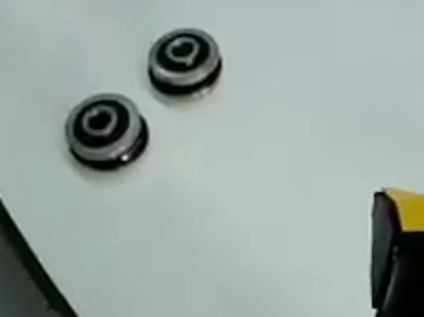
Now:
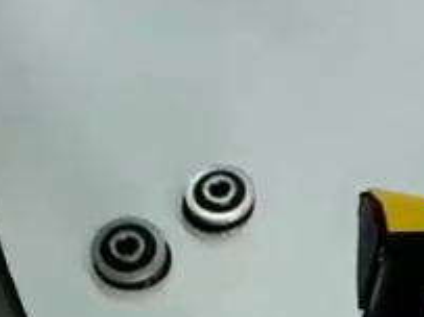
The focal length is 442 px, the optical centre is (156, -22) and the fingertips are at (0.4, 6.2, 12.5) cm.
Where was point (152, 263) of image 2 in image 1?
[127, 135]
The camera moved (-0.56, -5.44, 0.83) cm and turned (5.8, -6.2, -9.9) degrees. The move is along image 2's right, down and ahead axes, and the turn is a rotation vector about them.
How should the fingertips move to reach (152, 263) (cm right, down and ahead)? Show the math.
Same point in image 1: (127, 135)
Lens distortion: too large to triangulate
Depth by eye ≈ 20.0 cm
Right of the camera ≈ -0.2 cm
Down from the camera ≈ 15.2 cm
From the fingertips = (right, down, depth) − fingertips = (-0.2, 15.2, 20.0) − (0.4, 6.2, 12.5) = (-0.6, 9.0, 7.5) cm
Would closing now pinch that exact spot? no
